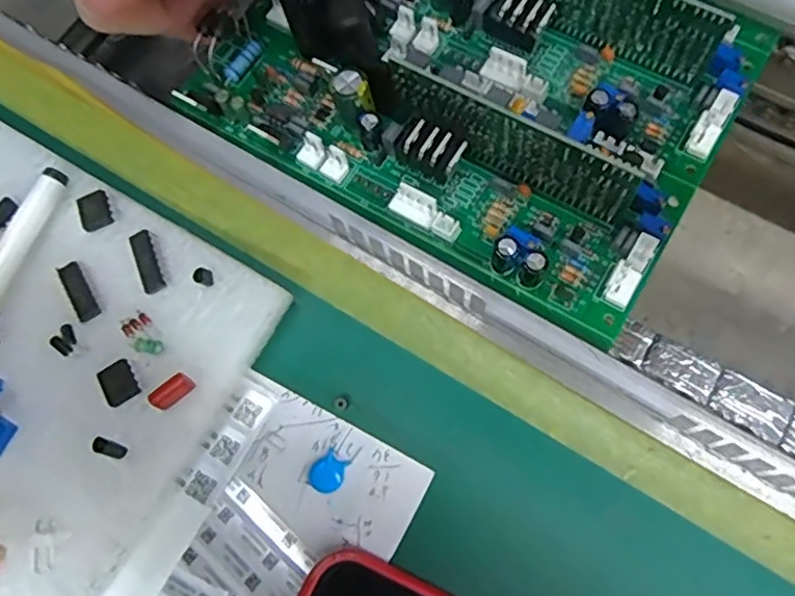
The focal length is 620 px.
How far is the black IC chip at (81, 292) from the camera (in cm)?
18.3
